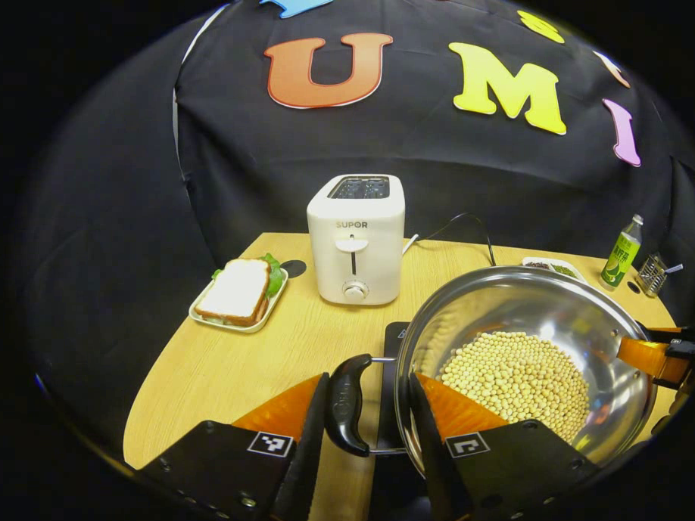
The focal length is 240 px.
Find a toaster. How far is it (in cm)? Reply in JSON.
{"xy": [356, 209], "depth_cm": 22.9}
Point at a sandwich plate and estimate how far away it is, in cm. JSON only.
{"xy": [212, 322], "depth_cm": 27.2}
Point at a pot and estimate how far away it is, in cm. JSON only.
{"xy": [511, 299], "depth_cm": 21.5}
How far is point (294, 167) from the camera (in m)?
0.460
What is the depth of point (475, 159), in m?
0.430
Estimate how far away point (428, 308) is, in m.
0.175
